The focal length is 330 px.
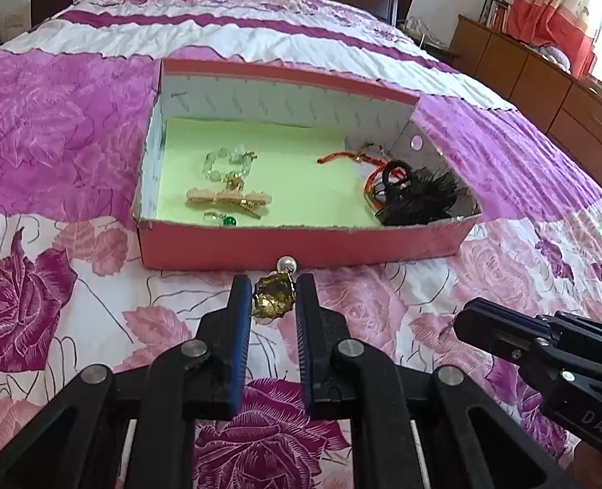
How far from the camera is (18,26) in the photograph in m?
1.129

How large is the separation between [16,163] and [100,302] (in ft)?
0.583

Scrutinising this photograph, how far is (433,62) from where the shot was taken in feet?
3.499

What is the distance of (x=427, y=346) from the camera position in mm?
212

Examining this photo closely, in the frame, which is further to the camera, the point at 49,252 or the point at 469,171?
the point at 469,171

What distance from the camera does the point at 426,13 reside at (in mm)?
1742

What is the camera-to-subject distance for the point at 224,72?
0.253m

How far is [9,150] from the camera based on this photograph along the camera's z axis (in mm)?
205

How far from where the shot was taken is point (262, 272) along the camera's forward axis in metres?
0.219

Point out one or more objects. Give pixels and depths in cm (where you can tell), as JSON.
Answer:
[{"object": "red box", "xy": [303, 247], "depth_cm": 20.7}, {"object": "bed", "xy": [27, 123], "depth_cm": 23.2}, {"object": "bead bracelet", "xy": [226, 165]}, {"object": "gold brooch", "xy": [271, 300], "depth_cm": 12.3}]

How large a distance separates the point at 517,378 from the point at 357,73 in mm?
610

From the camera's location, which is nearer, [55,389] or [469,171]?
[55,389]

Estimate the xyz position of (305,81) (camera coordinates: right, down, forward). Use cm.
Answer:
(0.7, -15.2, 28.0)

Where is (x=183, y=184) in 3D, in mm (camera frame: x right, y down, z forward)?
(-97, -48, 254)

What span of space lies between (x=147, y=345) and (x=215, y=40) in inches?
22.90

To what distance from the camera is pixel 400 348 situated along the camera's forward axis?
0.679 feet

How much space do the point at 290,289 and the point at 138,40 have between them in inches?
25.05

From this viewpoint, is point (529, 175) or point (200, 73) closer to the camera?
point (200, 73)
